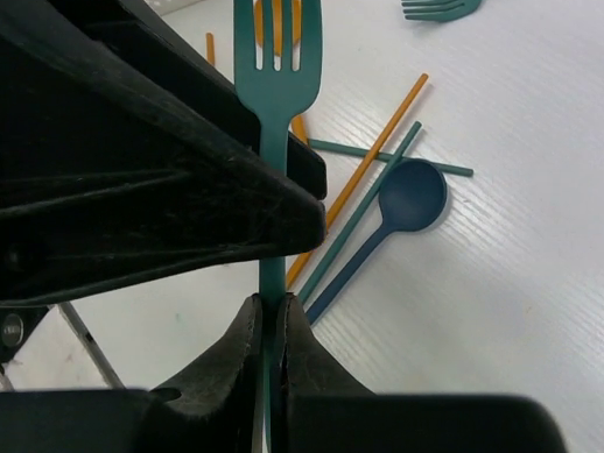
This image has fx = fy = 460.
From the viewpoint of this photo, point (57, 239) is 10.5cm away.
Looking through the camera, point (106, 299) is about 37.4cm away.
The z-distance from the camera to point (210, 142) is 9.9cm.
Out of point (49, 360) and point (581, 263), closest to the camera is point (581, 263).
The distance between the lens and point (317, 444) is 3.1cm.
